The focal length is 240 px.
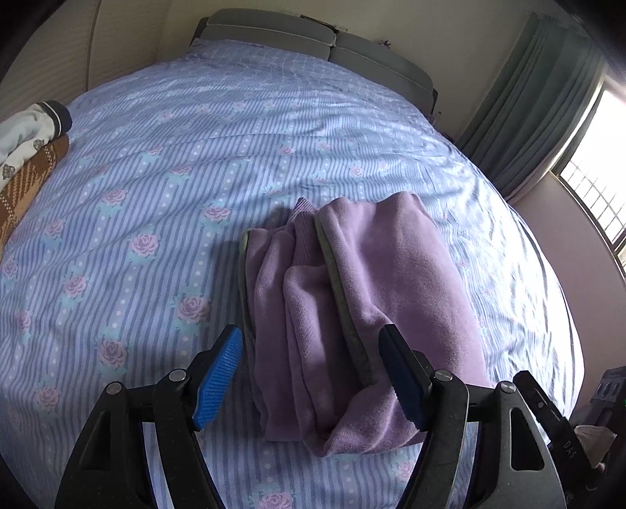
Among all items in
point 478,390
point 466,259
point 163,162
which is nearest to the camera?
point 478,390

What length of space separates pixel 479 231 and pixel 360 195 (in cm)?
28.5

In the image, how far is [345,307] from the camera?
0.131m

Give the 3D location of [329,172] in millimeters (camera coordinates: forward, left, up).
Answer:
(280, -24, 115)

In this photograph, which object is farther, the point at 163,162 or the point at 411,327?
the point at 163,162

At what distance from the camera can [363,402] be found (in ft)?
0.316

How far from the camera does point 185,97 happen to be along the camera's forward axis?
0.327 m

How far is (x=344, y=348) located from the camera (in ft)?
0.414

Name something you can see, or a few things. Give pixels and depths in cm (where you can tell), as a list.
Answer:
- blue floral bedspread (157, 188): 18.1 cm
- white printed garment (27, 133)
- grey headboard (313, 43)
- folded purple garment (352, 305): 12.7 cm

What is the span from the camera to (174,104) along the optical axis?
298 mm

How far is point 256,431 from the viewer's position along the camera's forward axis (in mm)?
115

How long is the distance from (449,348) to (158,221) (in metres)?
0.234

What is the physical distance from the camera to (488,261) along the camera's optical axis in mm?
330

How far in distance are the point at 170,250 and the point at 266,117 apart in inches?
11.64

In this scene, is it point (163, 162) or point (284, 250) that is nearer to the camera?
point (284, 250)

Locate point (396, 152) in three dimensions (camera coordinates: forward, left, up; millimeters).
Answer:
(433, -179, 235)

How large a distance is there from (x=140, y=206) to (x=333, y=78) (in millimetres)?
1208

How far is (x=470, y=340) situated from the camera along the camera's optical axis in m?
0.130
